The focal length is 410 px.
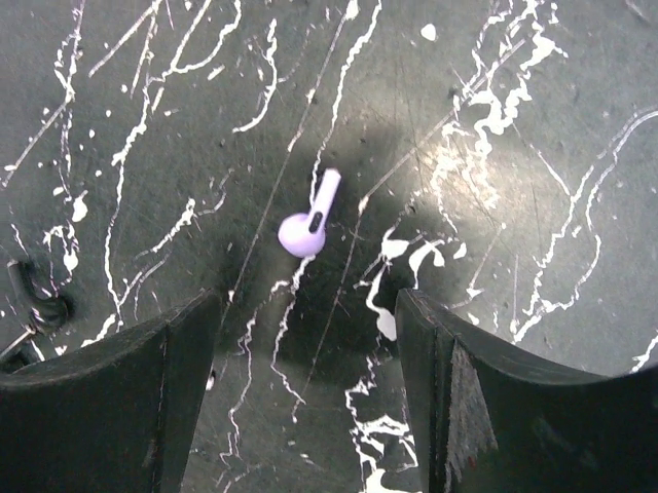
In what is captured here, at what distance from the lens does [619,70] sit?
130mm

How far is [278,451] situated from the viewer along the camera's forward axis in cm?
17.3

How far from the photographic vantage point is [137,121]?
5.91 inches

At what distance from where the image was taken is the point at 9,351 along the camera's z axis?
0.174 m

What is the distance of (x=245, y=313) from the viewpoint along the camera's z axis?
0.162m

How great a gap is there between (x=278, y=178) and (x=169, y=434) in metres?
0.090

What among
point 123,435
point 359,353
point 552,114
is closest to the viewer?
point 123,435

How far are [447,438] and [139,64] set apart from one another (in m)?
0.156

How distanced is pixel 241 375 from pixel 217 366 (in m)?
0.011

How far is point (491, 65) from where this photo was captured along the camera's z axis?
5.26 inches

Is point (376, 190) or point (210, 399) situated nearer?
point (376, 190)

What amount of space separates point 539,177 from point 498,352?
81 mm

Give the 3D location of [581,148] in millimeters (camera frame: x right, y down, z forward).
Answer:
(85, -35, 136)

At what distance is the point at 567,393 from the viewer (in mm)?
48

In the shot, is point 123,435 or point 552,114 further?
point 552,114

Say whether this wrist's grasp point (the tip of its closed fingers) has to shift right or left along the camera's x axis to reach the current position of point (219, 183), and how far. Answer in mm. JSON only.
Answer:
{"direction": "left", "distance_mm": 33}

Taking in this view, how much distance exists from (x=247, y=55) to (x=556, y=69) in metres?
0.105

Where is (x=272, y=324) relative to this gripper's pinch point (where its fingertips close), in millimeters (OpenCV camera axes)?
(-15, 13, 12)

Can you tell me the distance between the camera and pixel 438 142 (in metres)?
0.140

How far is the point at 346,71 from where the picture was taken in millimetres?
139

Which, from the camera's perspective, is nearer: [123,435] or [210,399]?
[123,435]

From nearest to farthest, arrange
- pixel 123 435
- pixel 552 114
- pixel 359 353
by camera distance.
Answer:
pixel 123 435 → pixel 552 114 → pixel 359 353

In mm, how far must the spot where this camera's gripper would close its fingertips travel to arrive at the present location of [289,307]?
14

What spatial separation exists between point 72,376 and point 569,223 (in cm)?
15.1

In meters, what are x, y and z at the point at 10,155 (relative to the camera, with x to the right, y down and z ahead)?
(-0.126, -0.038, 0.158)

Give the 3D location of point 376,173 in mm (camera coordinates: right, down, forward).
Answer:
(17, -28, 145)

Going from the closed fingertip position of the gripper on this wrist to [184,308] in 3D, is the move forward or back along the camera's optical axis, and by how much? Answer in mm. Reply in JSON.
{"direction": "back", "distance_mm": 32}
